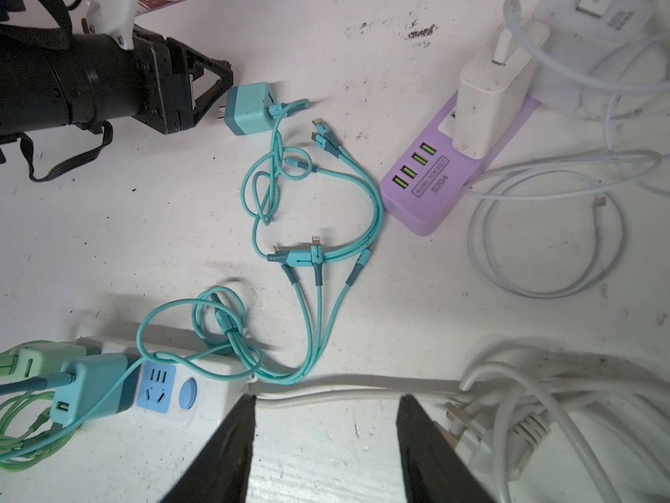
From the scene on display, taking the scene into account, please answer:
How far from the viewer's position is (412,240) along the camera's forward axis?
230 millimetres

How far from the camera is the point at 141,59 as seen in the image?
0.218 metres

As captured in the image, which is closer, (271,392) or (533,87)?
(533,87)

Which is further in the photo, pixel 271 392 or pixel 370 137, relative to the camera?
pixel 370 137

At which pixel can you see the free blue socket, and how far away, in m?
[157, 388], 0.226 m

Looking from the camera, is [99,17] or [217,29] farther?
[217,29]

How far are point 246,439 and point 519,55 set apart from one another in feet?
0.662

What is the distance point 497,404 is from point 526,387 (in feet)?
0.071

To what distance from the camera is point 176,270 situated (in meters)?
0.287

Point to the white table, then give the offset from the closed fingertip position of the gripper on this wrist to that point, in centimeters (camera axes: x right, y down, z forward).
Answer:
(57, 244), offset (-34.9, -5.8, 25.2)

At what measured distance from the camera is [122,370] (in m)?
0.222

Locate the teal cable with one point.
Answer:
(270, 183)

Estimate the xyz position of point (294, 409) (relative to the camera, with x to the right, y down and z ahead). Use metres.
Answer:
(-0.033, 0.117, 0.224)

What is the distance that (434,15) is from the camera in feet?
0.901

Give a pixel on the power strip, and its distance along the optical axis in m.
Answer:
(210, 361), 0.225 m

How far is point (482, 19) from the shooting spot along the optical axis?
260 mm

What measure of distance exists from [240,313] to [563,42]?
28.6 cm

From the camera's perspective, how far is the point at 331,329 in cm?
23.0

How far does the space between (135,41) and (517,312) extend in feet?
1.128

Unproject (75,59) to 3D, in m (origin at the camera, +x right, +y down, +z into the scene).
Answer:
(-0.186, -0.129, 0.194)

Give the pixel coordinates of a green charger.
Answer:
(29, 361)

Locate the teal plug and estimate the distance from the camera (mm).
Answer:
[249,110], 276 mm

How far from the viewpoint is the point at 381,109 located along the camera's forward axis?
0.266 meters
